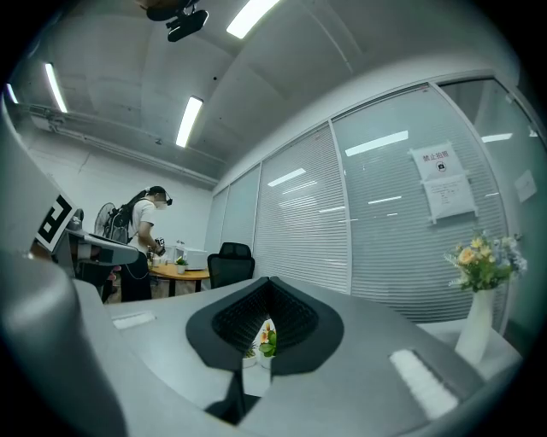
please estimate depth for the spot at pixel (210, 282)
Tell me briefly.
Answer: Somewhere near 4 ft.
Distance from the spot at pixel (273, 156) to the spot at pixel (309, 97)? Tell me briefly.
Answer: 3 ft or so.
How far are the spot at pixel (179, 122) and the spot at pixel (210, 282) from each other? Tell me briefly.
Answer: Straight line: 11 ft.
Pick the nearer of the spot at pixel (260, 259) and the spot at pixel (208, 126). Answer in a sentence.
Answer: The nearer one is the spot at pixel (260, 259).
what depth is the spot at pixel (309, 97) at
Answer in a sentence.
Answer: It's 5 ft away.
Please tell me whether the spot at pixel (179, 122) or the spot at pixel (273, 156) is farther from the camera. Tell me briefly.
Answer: Probably the spot at pixel (179, 122).
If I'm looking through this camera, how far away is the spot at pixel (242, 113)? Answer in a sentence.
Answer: It's roughly 7 ft from the lens.
